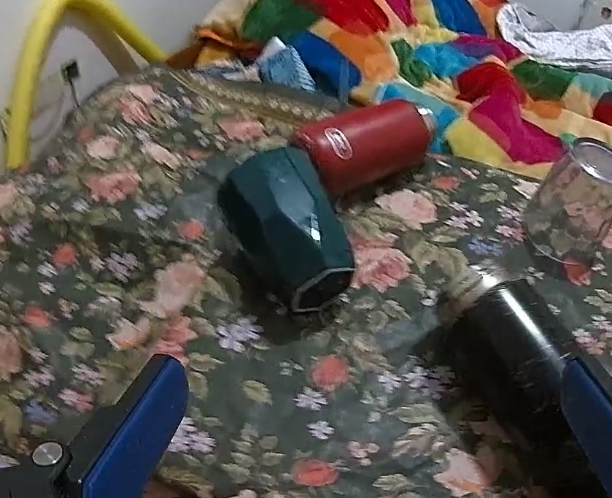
Going straight from the floral quilt near [31, 229] to the surface at [267, 434] covers 12 in.
The distance between the lens and the floral quilt near [31, 229] is 14 in.
Between the surface at [459, 28] and the surface at [588, 414], the one more in the foreground is the surface at [588, 414].
The distance from the camera to the surface at [257, 36] is 28 in.
Comparing the surface at [578, 382] and the surface at [586, 270], the smaller distance from the camera belongs to the surface at [578, 382].
In the comparison between the surface at [267, 434] and the surface at [159, 98], the closer to the camera is the surface at [267, 434].
